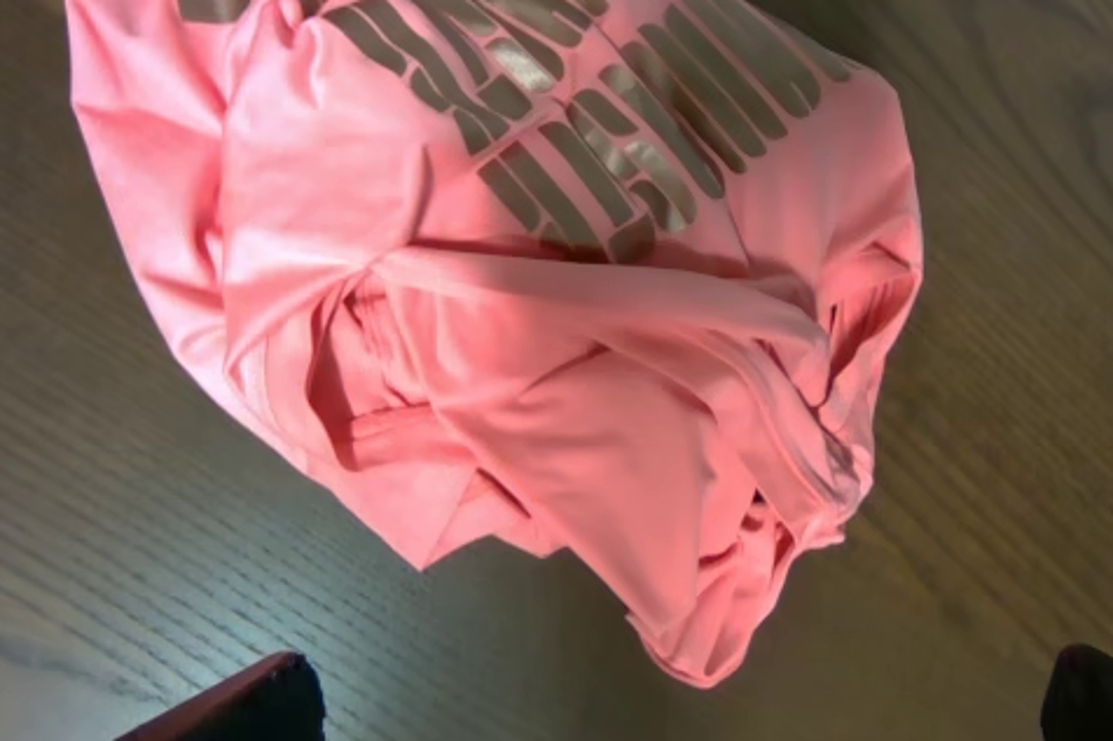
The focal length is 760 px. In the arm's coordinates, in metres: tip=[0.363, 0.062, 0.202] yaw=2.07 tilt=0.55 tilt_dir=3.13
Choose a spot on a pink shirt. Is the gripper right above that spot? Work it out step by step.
Pink shirt: pixel (517, 230)
Spot straight below the gripper: (512, 518)
Error right in the image ≈ -0.001 m
Error up in the image ≈ 0.101 m
Image right, in the arm's axes = (cos(yaw), sin(yaw)) = (cos(2.07), sin(2.07)) = (-0.479, 0.878)
Image up, in the arm's axes = (-sin(yaw), cos(yaw)) = (-0.878, -0.479)
Move = error right × image right + error up × image up = -0.001 × (-0.479, 0.878) + 0.101 × (-0.878, -0.479) = (-0.088, -0.049) m
New position = tip + move = (0.363, 0.062) + (-0.088, -0.049) = (0.275, 0.013) m
Distance to move = √((-0.088)² + (-0.049)²) = 0.101 m
Lined up (within 0.02 m)? 0.101 ≥ 0.02, so no
